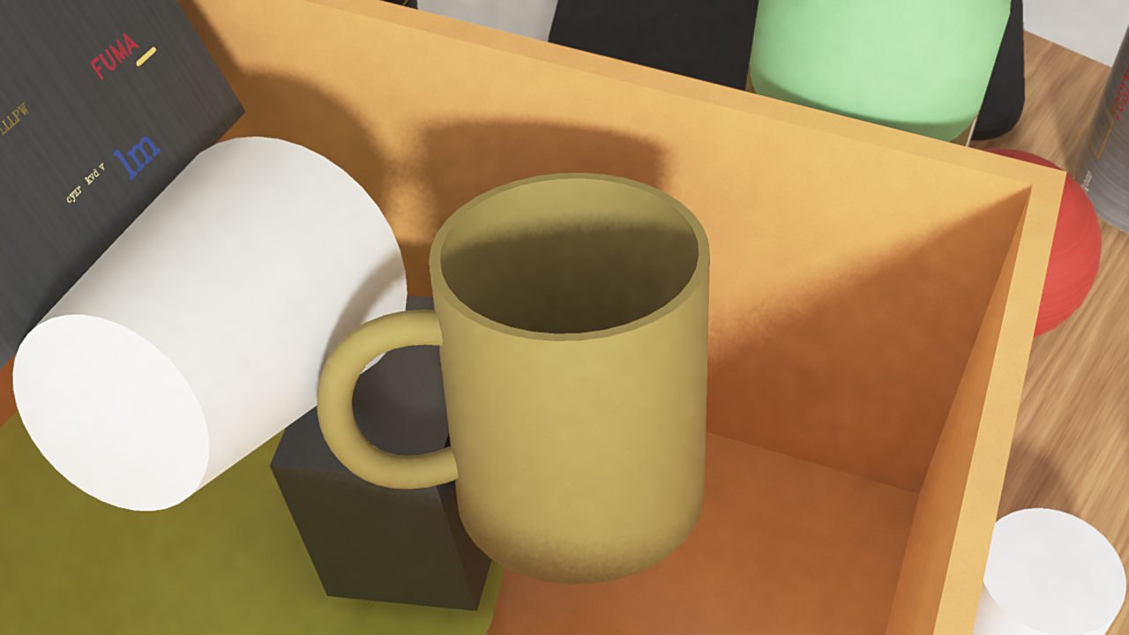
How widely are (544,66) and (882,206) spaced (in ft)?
0.369

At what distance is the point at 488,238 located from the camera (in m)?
0.460

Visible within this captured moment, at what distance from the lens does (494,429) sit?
0.429 meters

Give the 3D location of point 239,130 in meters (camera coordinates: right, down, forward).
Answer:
(-0.116, -0.067, 0.558)

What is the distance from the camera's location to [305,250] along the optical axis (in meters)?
0.440

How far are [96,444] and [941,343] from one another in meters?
0.270

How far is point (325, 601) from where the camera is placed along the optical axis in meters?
0.547

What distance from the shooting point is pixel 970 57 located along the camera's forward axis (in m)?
0.464

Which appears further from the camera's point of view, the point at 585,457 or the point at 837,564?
the point at 837,564

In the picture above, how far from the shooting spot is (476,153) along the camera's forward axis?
525mm

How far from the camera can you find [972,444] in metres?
0.405

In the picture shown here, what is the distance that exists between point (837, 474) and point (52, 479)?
0.949 feet

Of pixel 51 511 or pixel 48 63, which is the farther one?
pixel 51 511

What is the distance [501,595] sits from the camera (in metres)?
0.554

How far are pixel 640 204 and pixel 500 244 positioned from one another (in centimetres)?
4.4

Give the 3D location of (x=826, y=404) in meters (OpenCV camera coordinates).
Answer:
(0.094, 0.031, 0.563)

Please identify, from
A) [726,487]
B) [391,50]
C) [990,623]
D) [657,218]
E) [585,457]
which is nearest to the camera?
[585,457]
